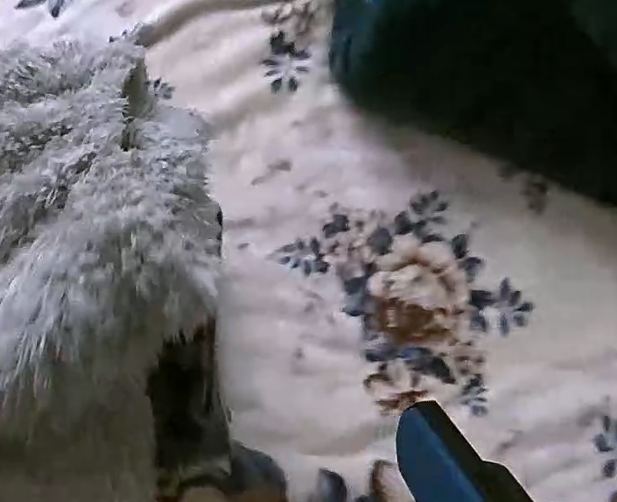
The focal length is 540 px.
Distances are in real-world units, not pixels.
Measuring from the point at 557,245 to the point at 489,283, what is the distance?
0.354 ft

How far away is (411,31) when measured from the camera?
447mm

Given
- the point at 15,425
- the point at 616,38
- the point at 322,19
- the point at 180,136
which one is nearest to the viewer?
the point at 15,425

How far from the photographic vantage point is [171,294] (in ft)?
0.538

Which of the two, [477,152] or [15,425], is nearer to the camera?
[15,425]

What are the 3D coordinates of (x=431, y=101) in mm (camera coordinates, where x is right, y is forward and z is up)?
(124, 496, 142)

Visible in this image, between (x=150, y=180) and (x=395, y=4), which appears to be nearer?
(x=150, y=180)

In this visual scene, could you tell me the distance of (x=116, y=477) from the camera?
18.0 cm

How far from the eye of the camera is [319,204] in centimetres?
48.0

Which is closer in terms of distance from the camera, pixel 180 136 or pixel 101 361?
pixel 101 361

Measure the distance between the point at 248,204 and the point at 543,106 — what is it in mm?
306

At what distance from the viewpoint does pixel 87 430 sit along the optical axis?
16.8 cm

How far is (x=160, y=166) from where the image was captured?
7.02 inches

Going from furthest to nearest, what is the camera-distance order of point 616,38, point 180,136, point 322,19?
point 322,19
point 616,38
point 180,136

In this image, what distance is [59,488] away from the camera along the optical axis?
6.47 inches

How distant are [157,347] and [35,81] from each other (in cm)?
13.3

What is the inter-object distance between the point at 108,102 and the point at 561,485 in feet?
1.542

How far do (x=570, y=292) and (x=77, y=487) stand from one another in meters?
0.491

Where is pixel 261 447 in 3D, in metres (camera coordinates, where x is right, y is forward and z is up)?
(-0.031, 0.384, -0.147)

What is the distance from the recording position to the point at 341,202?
48.6 cm

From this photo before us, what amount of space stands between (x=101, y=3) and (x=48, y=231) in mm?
497

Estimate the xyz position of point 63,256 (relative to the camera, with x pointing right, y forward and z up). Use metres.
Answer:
(-0.076, 0.154, -0.002)

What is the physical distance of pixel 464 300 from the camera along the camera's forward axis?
0.472 m
